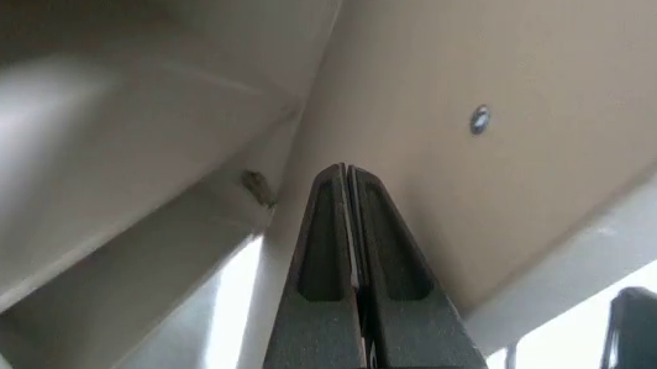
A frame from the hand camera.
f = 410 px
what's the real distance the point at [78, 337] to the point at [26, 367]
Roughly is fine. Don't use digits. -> sixty millimetres
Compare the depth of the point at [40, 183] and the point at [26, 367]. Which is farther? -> the point at [26, 367]
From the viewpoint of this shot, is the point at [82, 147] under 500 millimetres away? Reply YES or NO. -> YES
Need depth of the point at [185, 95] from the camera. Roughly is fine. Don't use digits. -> four hundred forty-three millimetres
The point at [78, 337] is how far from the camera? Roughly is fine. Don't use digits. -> four hundred ninety-two millimetres
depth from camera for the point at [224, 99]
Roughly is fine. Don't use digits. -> four hundred sixty-three millimetres
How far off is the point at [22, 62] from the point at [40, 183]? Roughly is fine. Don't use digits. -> one hundred fifty-seven millimetres
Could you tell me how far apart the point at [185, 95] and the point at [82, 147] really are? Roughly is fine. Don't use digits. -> one hundred twenty-nine millimetres
